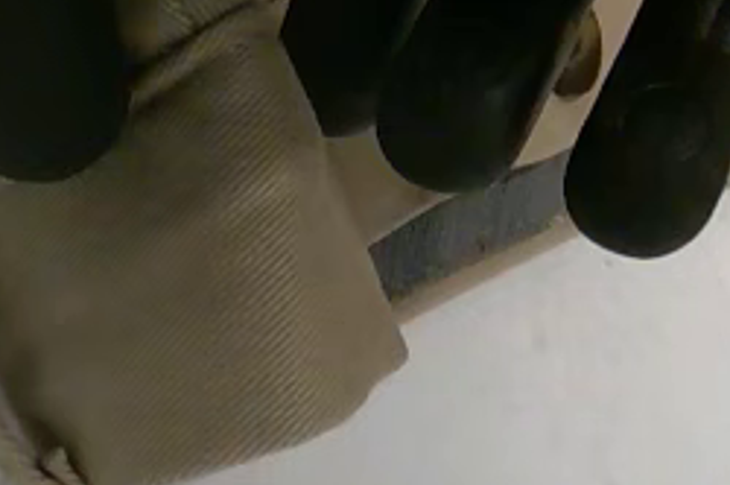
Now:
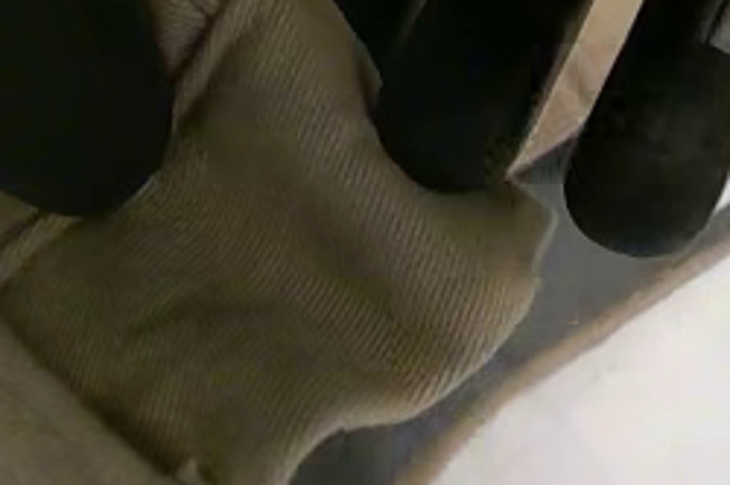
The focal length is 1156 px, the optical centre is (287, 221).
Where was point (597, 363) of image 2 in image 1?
out of view
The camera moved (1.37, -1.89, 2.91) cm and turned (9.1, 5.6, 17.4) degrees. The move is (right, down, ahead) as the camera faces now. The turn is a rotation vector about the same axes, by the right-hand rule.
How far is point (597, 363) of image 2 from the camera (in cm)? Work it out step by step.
In image 1: out of view, so can't triangulate
Estimated depth: about 22.3 cm
